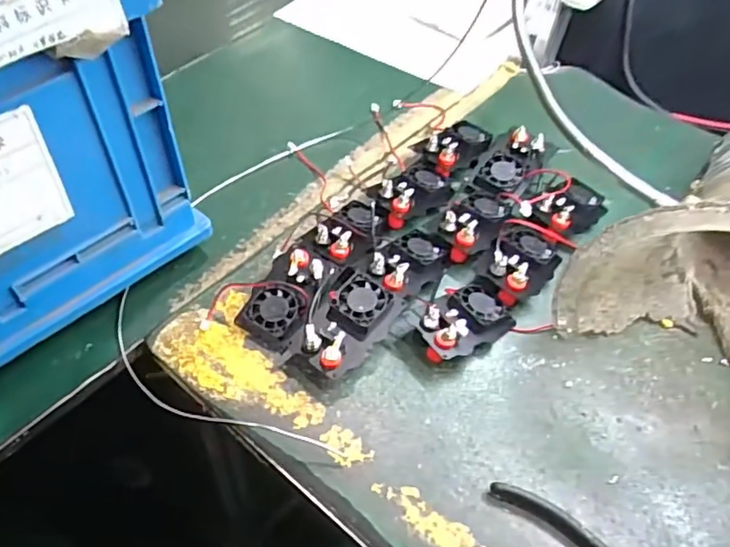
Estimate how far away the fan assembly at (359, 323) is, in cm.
48.7
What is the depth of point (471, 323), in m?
0.48
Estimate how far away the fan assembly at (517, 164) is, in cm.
58.6
